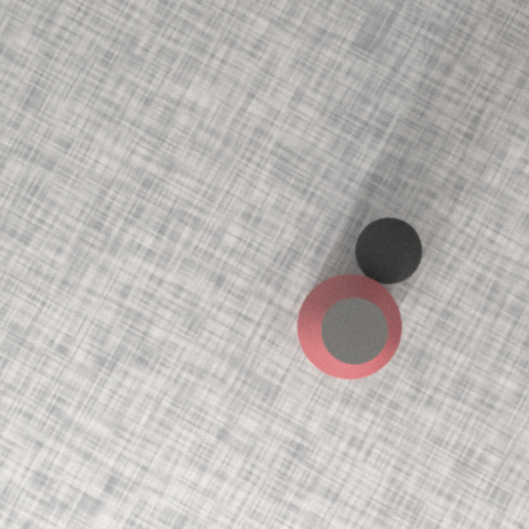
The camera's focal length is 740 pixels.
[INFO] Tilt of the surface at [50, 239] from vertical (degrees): 90
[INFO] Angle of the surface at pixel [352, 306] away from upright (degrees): 90
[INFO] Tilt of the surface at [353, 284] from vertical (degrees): 24
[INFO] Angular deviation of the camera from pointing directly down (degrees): 5
